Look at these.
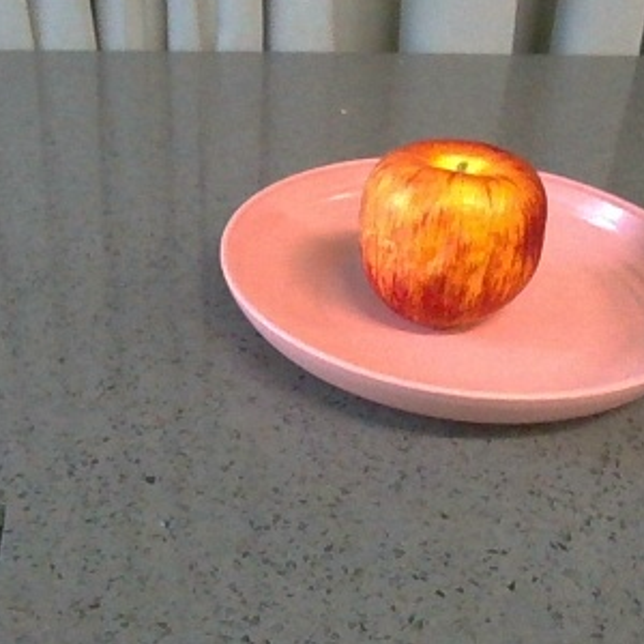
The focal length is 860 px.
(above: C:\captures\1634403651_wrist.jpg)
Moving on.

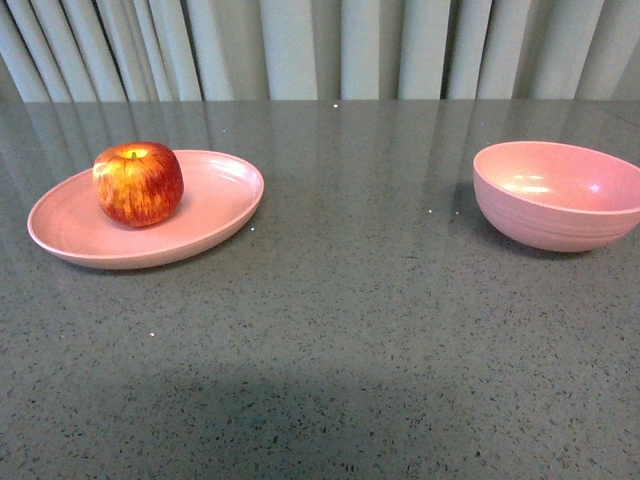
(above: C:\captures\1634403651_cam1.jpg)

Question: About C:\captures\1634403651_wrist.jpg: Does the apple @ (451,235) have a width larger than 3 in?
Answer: No.

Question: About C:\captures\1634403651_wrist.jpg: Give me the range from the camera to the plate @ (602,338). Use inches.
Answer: 12.8

